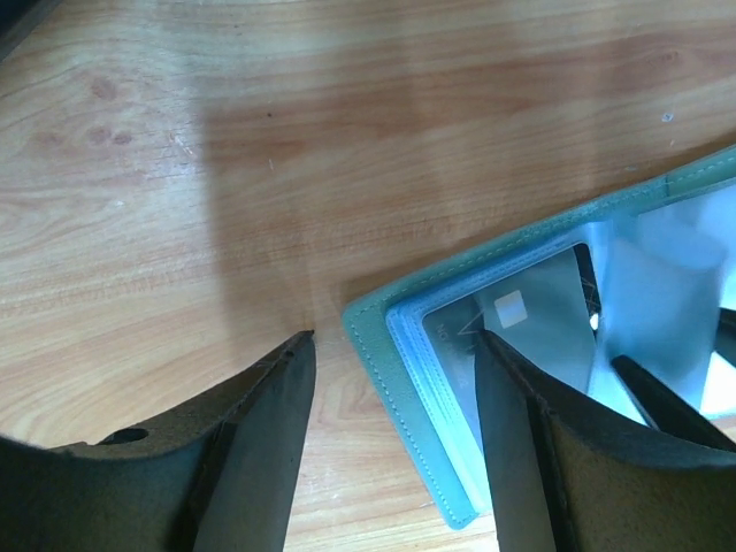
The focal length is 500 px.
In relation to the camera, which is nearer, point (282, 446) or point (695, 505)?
point (695, 505)

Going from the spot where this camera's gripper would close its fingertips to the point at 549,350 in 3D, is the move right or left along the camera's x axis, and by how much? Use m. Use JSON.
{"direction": "right", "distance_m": 0.050}

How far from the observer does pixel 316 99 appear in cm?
12.3

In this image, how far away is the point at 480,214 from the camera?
0.140m

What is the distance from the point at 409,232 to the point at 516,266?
0.033 meters

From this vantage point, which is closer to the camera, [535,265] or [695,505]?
[695,505]

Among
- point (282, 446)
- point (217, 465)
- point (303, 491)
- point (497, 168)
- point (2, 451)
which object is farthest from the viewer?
point (303, 491)

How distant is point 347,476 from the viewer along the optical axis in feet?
0.587

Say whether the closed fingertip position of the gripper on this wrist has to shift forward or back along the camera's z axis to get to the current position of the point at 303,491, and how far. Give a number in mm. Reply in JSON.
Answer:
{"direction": "forward", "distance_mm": 31}

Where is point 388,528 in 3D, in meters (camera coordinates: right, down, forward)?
(0.008, 0.099, 0.193)

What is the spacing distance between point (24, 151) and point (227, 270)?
0.054 metres

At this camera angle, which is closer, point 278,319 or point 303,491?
point 278,319

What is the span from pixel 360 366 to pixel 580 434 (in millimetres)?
92

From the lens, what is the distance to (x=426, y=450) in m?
0.172

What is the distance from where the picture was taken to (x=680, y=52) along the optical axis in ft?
0.414

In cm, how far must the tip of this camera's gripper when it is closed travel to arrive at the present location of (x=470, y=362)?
2.8

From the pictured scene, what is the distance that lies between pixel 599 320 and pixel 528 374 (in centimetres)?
6.1

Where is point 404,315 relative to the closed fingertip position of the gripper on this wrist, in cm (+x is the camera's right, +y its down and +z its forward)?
(0.4, -0.7, -0.2)

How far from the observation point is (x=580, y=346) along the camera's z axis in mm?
154

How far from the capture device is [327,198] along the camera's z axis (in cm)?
13.4

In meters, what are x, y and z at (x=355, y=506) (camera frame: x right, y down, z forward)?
(-0.004, 0.087, 0.186)

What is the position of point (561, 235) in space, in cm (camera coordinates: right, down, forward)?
(5.6, -1.2, 14.2)

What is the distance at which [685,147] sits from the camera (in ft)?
0.452

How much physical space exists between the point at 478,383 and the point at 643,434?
0.210ft

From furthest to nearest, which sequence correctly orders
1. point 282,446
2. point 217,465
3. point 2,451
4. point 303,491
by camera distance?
point 303,491 > point 282,446 > point 217,465 > point 2,451

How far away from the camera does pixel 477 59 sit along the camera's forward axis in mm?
123

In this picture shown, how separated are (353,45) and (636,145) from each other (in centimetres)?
8.3
